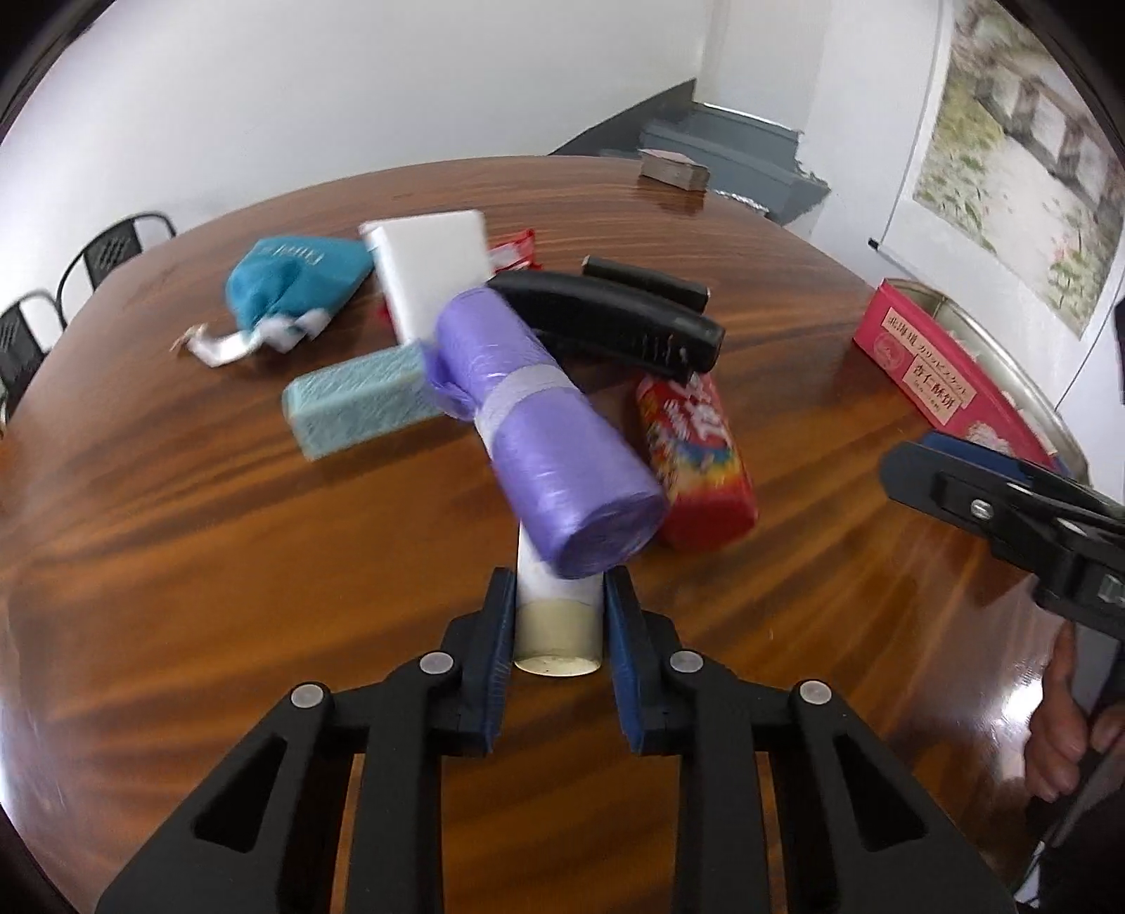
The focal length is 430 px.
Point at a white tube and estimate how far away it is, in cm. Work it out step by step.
Location: (560, 619)
Edges: (516, 600), (602, 604)
Apparent size = √((602 − 516)² + (604 − 600)²) = 86 px
Actual size ≈ 2.1 cm
Depth = focal length × actual size ÷ apparent size = 430 × 2.1 ÷ 86 = 10.5 cm
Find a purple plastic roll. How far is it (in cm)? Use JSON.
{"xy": [556, 436], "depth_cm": 10.1}
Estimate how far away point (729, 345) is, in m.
0.239
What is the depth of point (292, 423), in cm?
14.5
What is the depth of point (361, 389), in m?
0.152
